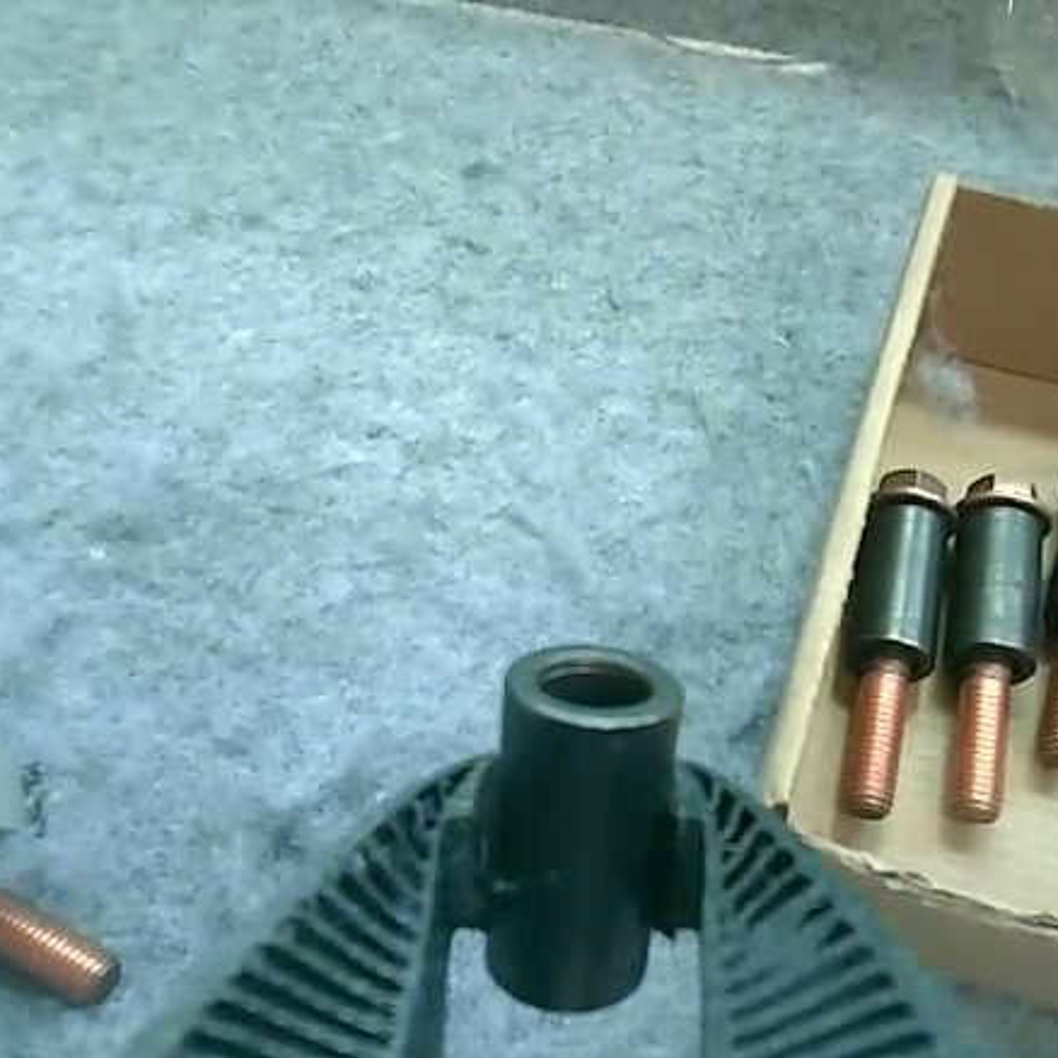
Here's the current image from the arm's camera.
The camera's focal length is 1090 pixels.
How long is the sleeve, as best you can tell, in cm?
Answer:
4.1
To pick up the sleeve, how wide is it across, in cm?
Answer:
2.1
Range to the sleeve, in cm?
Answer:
11.1
